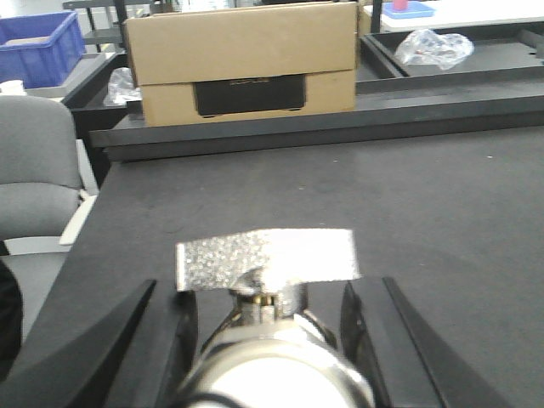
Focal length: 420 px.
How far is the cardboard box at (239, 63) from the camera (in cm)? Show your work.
Real size ≈ 47.1 cm
Endpoints: (132, 72), (357, 55)
Apparent size = √((357 - 132)² + (72 - 55)²) = 226 px
Depth = focal length × real size / apparent size = 420 × 47.1 / 226 = 87.5 cm
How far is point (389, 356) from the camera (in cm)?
7.8
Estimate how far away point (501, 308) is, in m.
0.552
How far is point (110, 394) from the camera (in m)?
0.074
